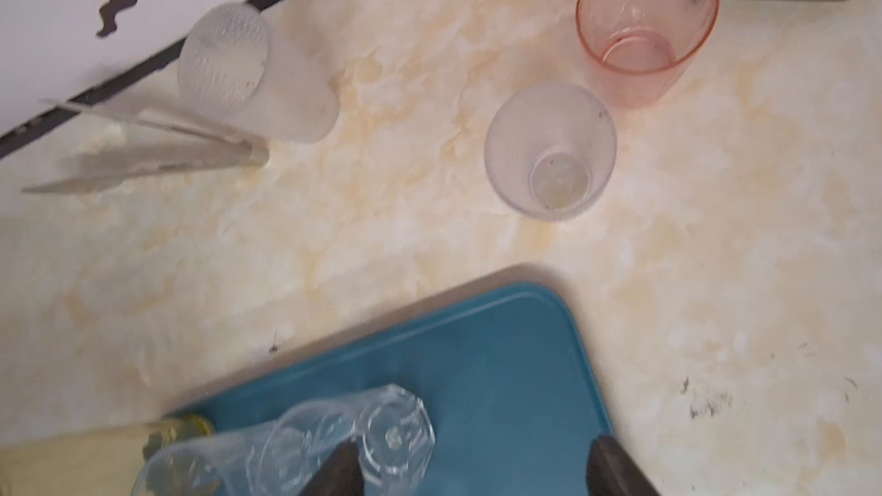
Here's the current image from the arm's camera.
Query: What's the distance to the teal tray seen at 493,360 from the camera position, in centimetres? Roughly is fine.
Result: The teal tray seen at 493,360 sits about 31 cm away.
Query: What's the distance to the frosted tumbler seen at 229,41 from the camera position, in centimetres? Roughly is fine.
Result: The frosted tumbler seen at 229,41 sits about 30 cm away.
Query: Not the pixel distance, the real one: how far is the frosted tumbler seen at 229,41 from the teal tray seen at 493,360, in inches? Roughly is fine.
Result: Straight line: 11 in.
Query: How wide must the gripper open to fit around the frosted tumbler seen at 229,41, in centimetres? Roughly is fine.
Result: It measures about 7 cm.
